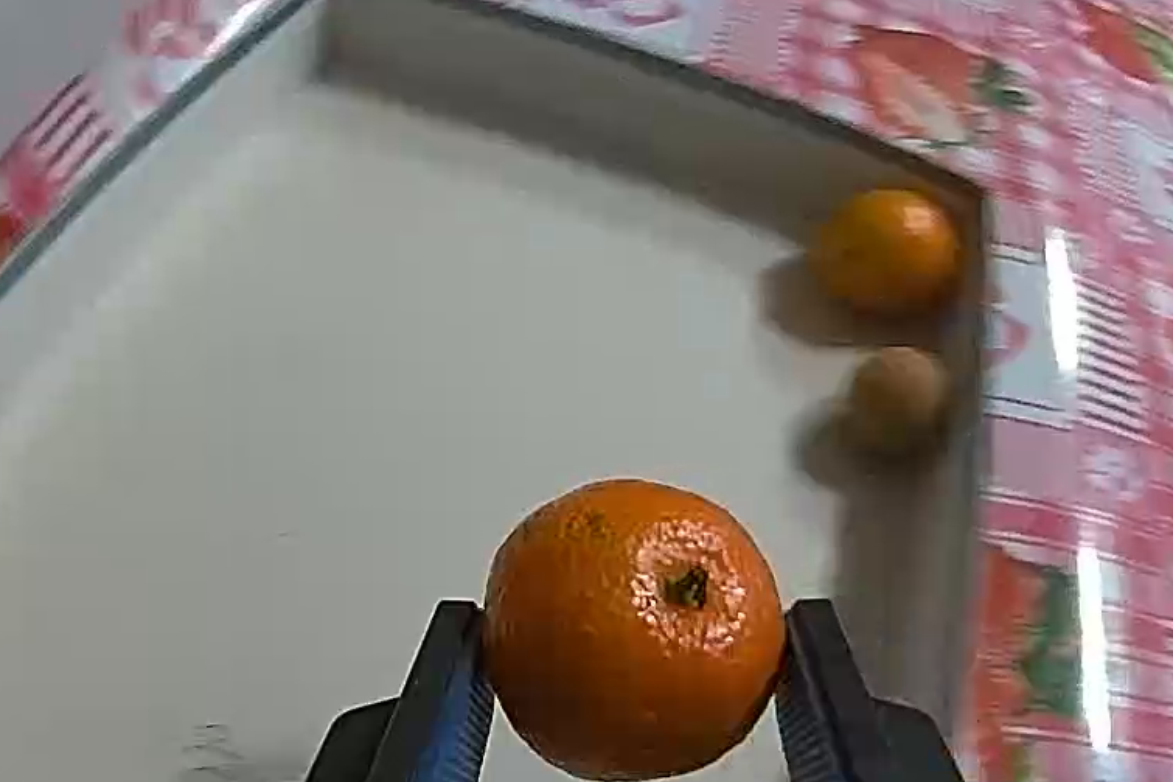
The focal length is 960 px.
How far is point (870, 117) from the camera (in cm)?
32.0
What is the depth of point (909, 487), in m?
0.221
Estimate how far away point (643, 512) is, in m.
0.110
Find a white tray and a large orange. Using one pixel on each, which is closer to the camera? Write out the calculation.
White tray: at (434, 265), depth ≈ 23.7 cm
Large orange: at (633, 616), depth ≈ 10.1 cm
Comparison: 10.1 < 23.7
Closer to the camera: large orange
